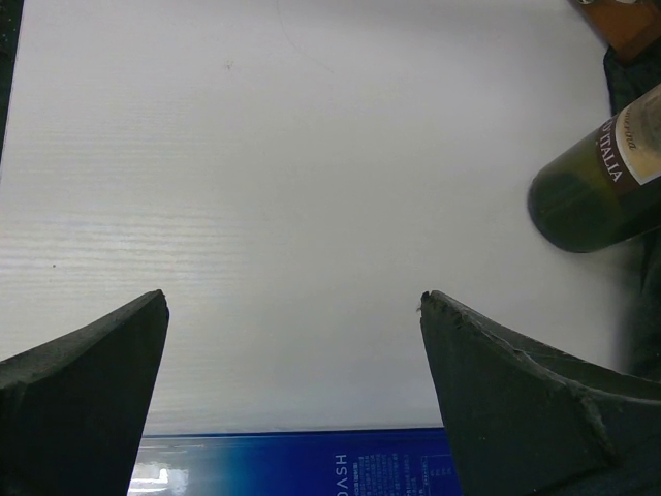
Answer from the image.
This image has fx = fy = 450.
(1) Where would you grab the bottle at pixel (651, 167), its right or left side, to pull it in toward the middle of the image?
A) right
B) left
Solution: B) left
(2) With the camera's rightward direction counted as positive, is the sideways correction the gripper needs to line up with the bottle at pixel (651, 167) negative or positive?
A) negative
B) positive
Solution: B) positive
